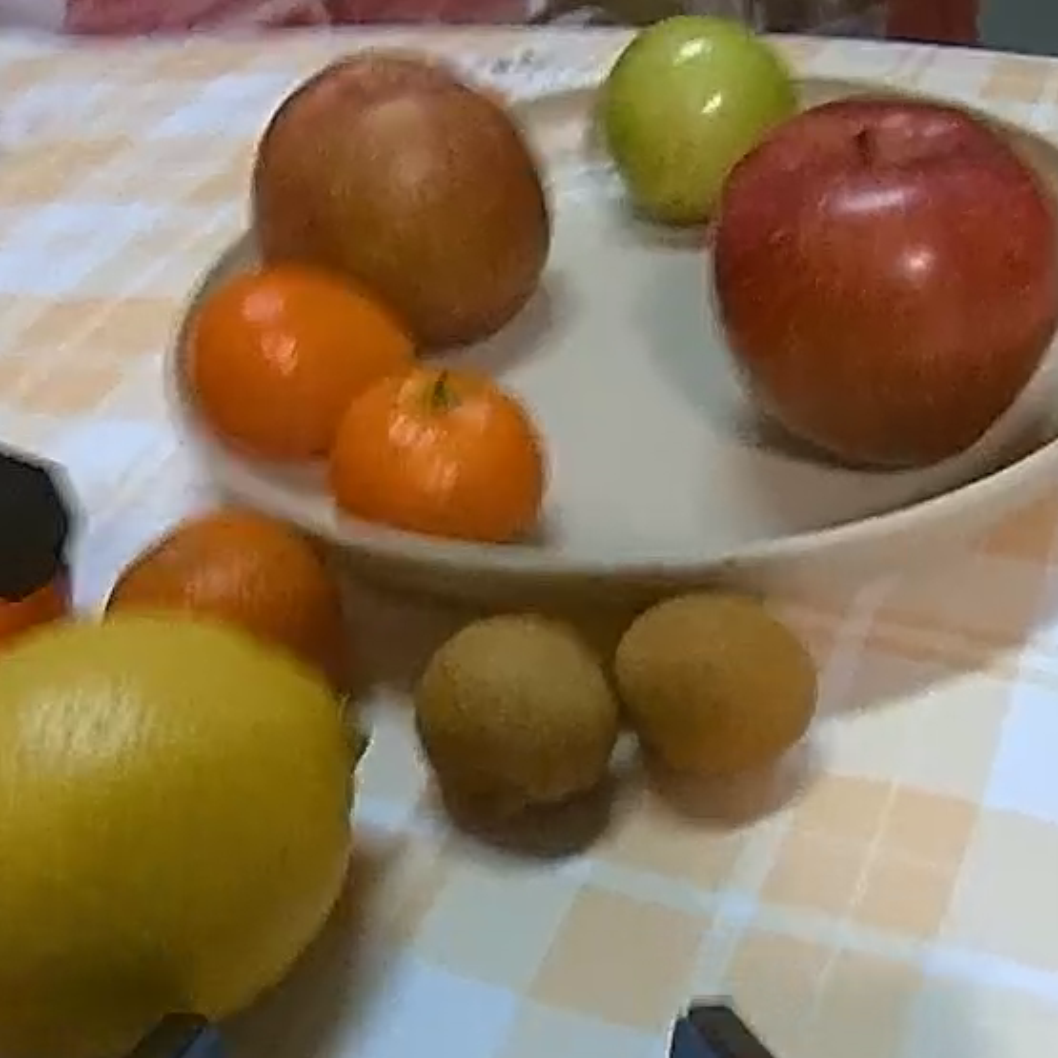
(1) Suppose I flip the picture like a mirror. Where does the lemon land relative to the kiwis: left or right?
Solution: right
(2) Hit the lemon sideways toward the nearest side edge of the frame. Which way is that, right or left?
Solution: left
